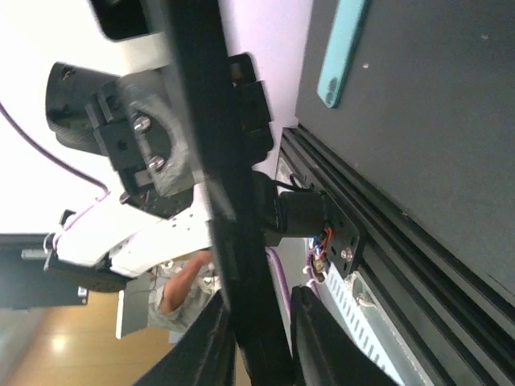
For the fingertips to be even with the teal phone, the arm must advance 371 millimetres.
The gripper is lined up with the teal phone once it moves 108 millimetres to the right and 101 millimetres up.
